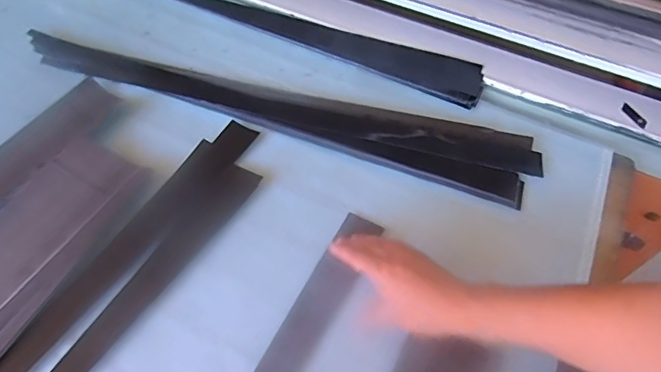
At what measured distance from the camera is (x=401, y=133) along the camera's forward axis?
0.646 m

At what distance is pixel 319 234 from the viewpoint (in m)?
0.570

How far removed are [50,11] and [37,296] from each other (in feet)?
1.701

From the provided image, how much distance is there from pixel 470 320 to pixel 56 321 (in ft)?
1.456

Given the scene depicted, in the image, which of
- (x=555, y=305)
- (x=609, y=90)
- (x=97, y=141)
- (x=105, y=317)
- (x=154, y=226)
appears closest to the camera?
(x=555, y=305)

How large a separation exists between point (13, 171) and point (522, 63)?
0.748 m

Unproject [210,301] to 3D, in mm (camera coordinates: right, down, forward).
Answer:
(-133, 128, 525)

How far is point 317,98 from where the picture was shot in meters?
0.684

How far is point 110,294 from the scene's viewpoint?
52.4 cm

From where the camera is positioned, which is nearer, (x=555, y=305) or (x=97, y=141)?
(x=555, y=305)

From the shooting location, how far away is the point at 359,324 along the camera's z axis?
1.682 feet

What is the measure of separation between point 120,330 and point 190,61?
423 millimetres

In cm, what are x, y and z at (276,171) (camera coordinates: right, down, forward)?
(-7.0, -1.8, 61.7)

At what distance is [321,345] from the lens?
50.3 cm

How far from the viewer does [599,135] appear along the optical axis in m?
0.682

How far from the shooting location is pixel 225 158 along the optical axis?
625mm

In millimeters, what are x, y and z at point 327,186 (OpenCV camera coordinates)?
(-4, 0, 614)

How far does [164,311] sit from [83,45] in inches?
19.02

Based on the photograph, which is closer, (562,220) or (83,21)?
(562,220)

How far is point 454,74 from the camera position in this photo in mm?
719

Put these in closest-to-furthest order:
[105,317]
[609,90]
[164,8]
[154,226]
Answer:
1. [105,317]
2. [154,226]
3. [609,90]
4. [164,8]

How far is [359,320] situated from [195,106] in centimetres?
37.9

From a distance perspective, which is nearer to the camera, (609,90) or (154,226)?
(154,226)
